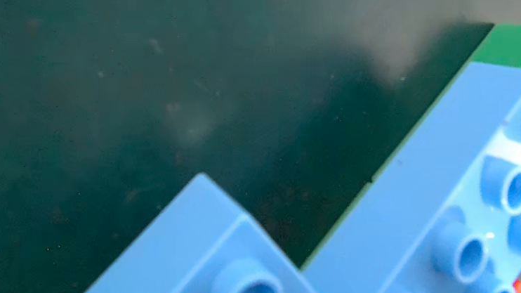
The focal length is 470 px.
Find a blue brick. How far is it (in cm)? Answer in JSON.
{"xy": [420, 263], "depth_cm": 8.8}
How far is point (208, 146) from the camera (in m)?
0.103
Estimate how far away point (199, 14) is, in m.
0.099
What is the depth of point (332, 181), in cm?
12.2
